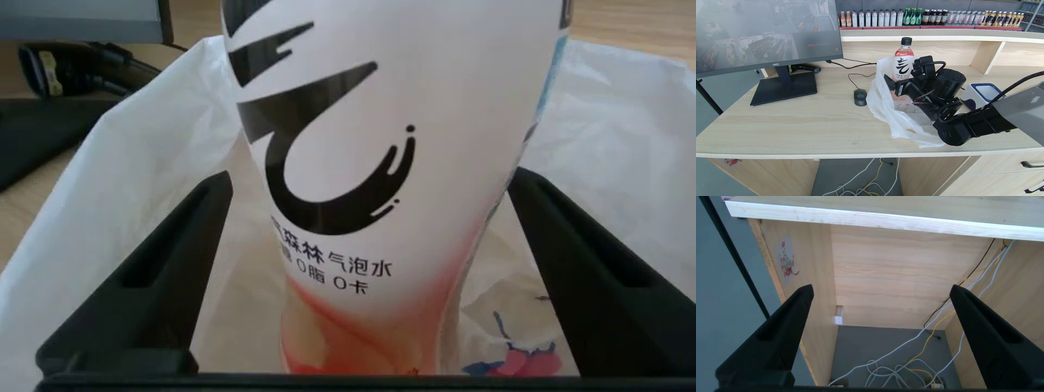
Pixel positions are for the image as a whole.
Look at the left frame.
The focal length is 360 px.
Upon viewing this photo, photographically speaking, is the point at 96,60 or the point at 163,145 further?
the point at 96,60

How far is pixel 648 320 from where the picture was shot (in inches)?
2.67

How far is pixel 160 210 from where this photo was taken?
0.413ft

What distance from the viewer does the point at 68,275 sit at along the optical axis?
3.65 inches

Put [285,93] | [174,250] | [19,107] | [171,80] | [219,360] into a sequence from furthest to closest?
[19,107]
[219,360]
[171,80]
[174,250]
[285,93]

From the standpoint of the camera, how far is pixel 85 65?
1.447ft

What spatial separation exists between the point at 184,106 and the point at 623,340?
0.135m

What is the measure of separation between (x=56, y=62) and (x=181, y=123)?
1.472ft

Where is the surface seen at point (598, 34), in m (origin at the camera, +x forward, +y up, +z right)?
(0.277, 0.128, 0.198)

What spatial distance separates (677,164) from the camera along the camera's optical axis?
0.118 meters

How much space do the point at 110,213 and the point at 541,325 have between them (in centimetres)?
19.0

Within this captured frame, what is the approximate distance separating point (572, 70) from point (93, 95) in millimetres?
519

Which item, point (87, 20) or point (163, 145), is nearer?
point (163, 145)

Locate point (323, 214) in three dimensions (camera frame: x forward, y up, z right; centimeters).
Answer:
(6.8, -0.3, -0.4)

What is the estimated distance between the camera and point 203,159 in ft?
0.439

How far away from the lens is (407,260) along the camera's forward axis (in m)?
0.074

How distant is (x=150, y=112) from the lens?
0.375 ft
